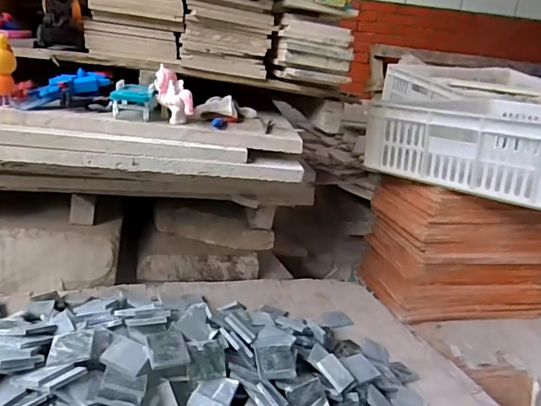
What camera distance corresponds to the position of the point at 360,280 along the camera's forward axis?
1.216 meters

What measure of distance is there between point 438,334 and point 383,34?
1684mm

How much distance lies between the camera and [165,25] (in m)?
0.789

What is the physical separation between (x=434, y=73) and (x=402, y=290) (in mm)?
865

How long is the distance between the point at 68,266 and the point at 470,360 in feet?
2.680

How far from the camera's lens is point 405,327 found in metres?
0.970

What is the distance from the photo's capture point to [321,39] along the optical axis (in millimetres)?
770

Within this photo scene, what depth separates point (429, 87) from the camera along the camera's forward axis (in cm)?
142.2

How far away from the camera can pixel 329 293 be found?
1073mm

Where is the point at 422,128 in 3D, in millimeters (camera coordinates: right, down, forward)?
(286, -139, 897)

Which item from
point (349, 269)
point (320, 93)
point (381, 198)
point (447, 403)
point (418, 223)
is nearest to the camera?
point (447, 403)

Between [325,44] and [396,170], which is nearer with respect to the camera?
[325,44]

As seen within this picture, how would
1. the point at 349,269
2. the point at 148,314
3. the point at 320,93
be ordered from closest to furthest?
the point at 148,314 → the point at 320,93 → the point at 349,269

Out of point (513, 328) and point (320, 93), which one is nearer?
point (320, 93)

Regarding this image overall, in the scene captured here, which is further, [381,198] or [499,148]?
[381,198]

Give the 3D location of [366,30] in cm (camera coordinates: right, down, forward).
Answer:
(46.0, -82.7, 228.5)

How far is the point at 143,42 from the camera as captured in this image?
2.618ft

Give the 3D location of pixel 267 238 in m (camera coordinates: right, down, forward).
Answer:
(-0.006, 0.082, 1.106)

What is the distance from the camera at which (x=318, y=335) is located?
810 mm

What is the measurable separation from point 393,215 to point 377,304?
20.0cm

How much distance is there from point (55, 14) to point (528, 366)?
106.2cm

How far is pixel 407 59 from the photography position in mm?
1560

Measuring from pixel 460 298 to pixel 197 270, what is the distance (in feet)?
1.926
